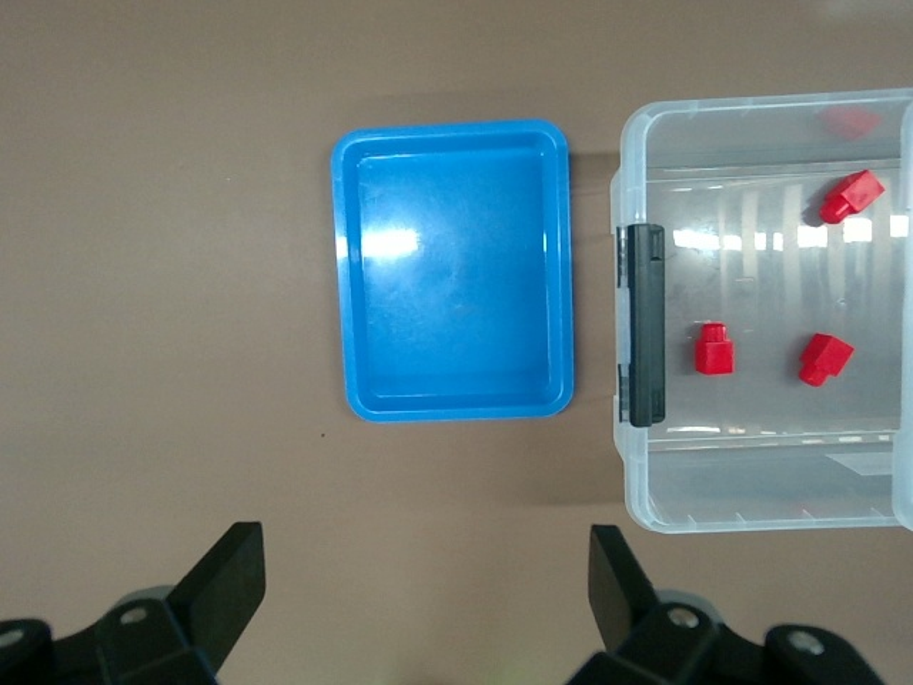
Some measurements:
For the handle to be kept by the crop, which half of the frame should be trimmed off, left or right?

Left.

With the least rotation, the arm should get the handle off the edge of the image. Should the camera yaw left or right?

Left.

Would a sleeve tailored to the uncovered red block located at (713, 348) be too loose on the blue tray located at (343, 273)?

No.

Which of the uncovered red block located at (713, 348) or the blue tray located at (343, 273) would leave less free room in a box after being packed?

The blue tray.

